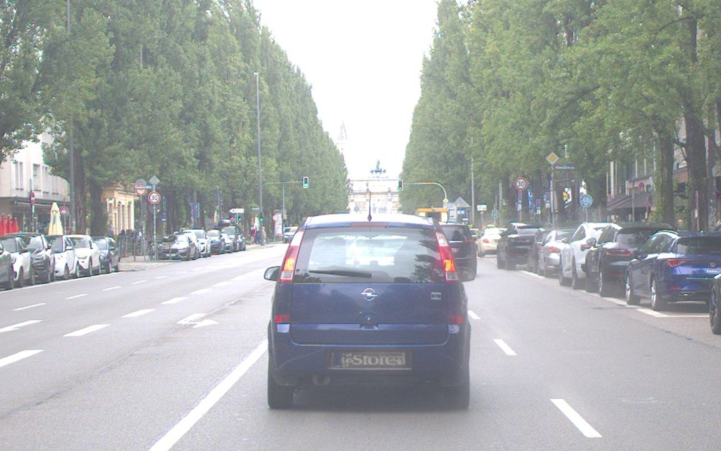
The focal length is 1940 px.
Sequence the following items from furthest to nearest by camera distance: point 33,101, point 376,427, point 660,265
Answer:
point 33,101 > point 660,265 > point 376,427

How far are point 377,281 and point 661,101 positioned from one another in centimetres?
5039

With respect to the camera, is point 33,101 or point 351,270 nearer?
point 351,270

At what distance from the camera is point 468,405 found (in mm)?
15297

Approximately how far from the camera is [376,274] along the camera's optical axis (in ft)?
50.5

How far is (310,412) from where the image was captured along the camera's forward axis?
15927 mm

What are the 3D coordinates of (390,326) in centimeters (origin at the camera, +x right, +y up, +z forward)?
(23, -77, 1497)

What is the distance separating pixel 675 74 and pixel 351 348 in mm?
42036

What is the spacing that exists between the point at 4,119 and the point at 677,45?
32192mm

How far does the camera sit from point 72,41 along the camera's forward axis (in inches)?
3008

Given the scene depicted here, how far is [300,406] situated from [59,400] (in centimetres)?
281

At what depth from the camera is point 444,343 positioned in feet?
49.3

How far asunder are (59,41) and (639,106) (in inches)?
1114

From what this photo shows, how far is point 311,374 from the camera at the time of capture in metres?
15.1

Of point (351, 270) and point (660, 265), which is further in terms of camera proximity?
point (660, 265)

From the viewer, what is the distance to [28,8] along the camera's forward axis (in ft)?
250

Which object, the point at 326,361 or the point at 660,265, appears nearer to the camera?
the point at 326,361

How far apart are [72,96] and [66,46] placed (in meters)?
4.15

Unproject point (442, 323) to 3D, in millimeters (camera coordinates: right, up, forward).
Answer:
(636, -747, 14996)

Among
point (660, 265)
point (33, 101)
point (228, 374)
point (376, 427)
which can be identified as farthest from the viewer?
point (33, 101)

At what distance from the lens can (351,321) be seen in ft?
49.5

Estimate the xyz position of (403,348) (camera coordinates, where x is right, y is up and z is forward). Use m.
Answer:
(0.33, -0.95, 15.01)

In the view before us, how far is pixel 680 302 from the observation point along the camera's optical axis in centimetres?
3449
